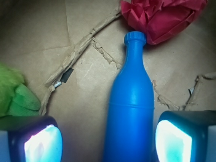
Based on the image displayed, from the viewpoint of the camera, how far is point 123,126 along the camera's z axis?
0.263ft

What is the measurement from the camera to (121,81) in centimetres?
9.0

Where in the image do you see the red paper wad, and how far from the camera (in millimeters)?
(164, 9), 75 millimeters

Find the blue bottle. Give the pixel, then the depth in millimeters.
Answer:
(133, 112), 80 millimeters

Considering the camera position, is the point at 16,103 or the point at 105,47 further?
the point at 105,47

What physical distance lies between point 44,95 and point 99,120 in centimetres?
4.8

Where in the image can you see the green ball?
[5,89]

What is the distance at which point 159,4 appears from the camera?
2.88 inches

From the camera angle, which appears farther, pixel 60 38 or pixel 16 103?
pixel 60 38

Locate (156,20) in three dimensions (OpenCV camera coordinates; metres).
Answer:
(0.032, -0.039, 0.080)

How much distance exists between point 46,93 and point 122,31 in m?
0.086

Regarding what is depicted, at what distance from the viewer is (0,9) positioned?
0.109 m

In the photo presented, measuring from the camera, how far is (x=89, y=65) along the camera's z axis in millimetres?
109

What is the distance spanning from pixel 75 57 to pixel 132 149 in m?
0.081

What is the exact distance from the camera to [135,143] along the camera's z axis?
0.077 metres

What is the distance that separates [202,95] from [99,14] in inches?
4.60

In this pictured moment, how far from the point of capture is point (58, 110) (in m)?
0.103

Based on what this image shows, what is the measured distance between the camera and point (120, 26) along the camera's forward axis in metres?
0.115

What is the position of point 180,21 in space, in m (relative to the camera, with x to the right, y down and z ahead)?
(0.048, -0.039, 0.081)
